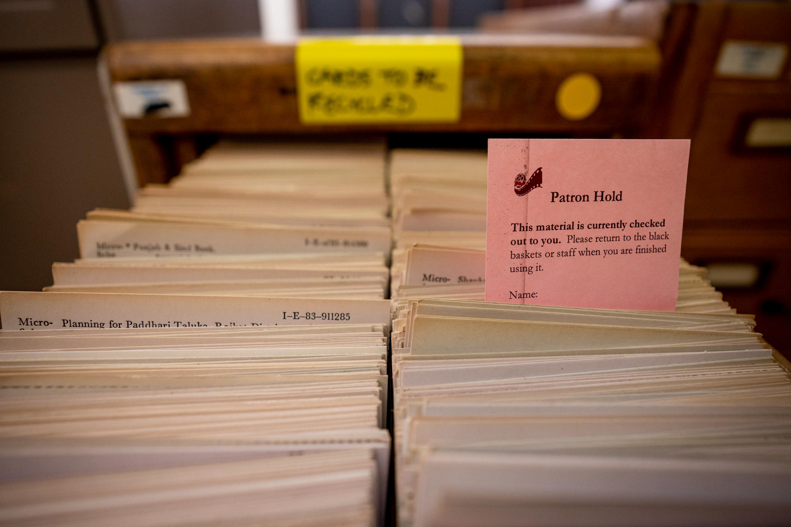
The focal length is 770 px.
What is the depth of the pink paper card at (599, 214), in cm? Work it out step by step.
Edge pixels: (486, 224), (683, 224)
True span ≈ 6.7 cm
Apparent span = 683 − 486 = 197 px
Depth = focal length × true span ÷ apparent span = 770 × 6.7 ÷ 197 = 26.2 cm
